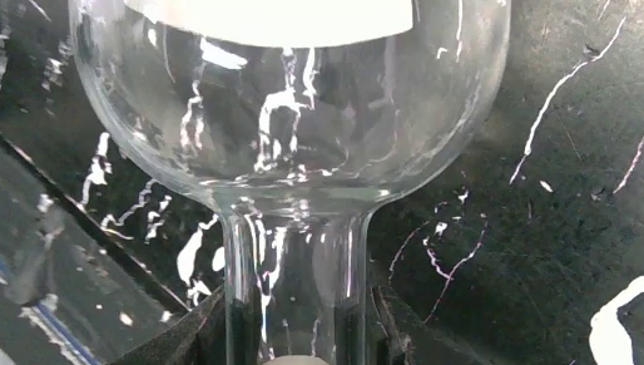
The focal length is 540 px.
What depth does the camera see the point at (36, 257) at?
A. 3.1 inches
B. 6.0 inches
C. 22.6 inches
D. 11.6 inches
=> D
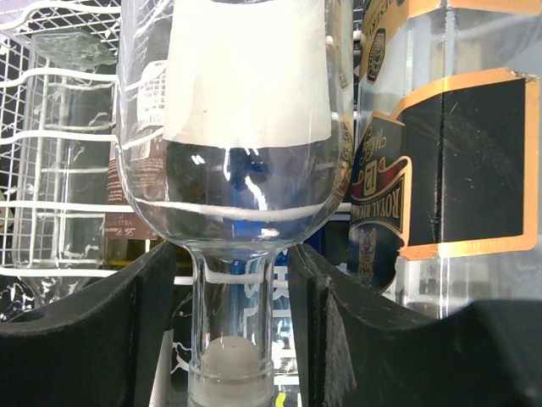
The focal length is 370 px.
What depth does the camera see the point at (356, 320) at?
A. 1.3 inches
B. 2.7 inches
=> B
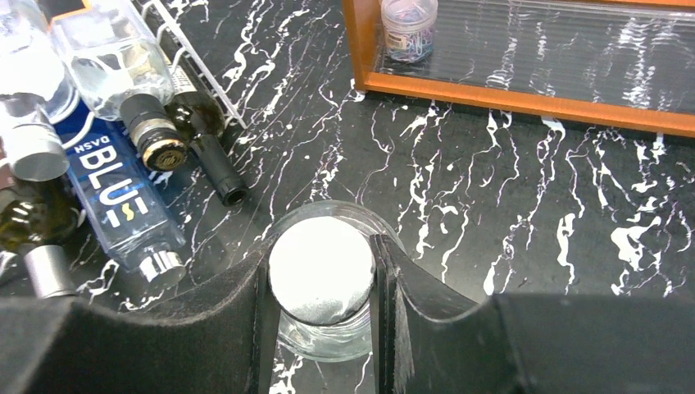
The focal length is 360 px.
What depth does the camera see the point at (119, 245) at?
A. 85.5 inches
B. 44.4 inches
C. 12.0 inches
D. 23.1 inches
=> C
